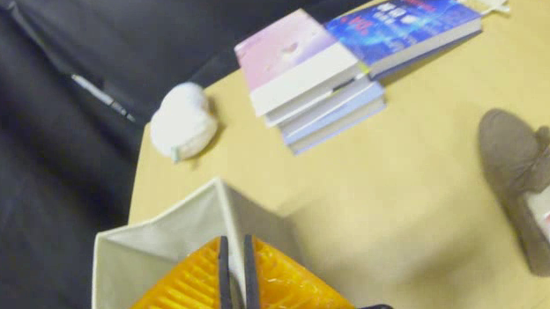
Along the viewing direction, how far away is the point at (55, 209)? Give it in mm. 498
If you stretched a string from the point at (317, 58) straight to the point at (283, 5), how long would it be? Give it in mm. 417
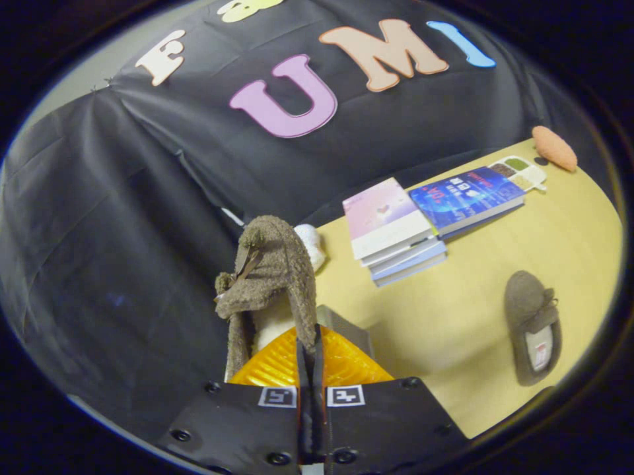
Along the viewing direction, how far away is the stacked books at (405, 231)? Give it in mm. 394
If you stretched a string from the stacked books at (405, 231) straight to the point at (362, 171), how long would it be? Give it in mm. 456
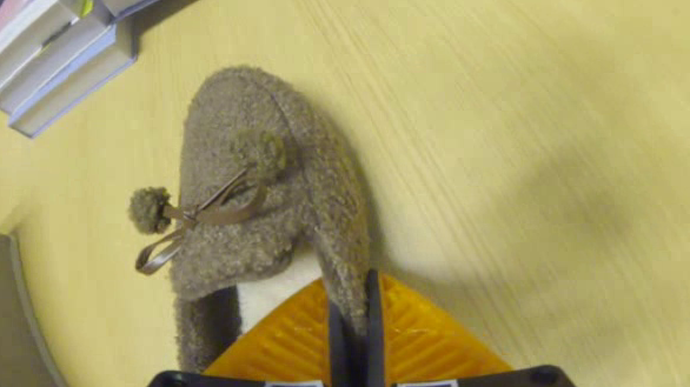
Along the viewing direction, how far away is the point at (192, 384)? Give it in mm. 76
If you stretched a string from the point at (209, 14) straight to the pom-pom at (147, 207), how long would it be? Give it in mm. 229
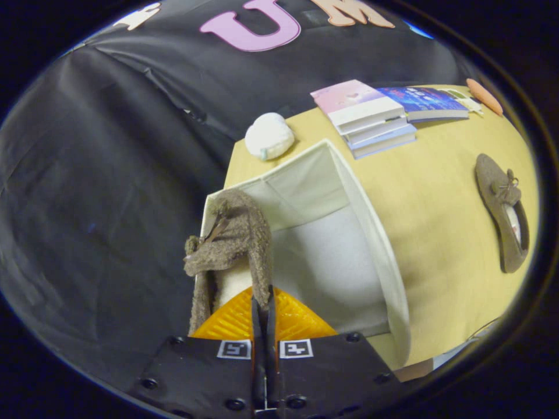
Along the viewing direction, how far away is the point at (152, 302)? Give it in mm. 385
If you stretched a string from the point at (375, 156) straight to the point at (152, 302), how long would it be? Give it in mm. 708
